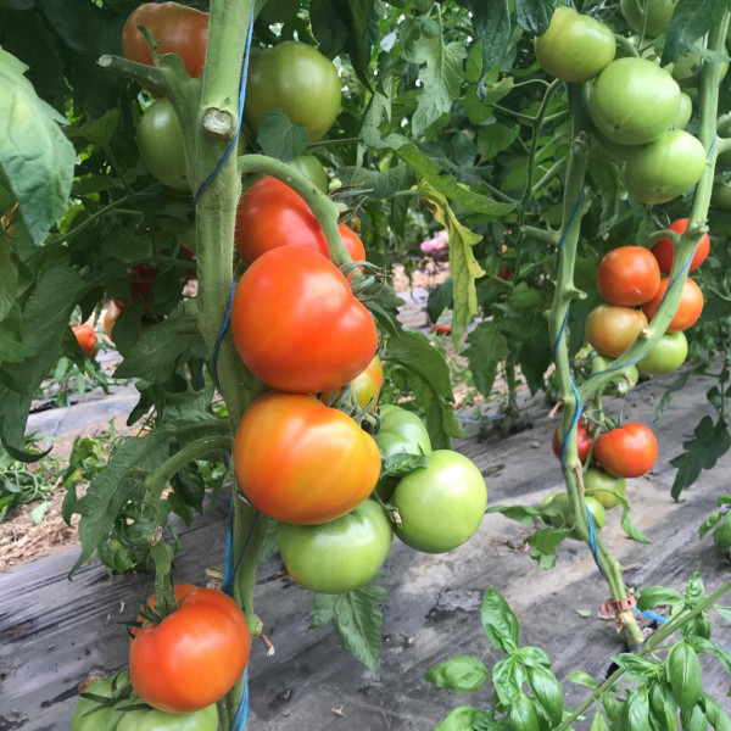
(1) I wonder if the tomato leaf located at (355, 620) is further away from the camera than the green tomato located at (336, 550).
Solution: yes
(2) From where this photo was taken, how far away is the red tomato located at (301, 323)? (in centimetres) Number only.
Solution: 51.5
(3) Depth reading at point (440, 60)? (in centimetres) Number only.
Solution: 77.9
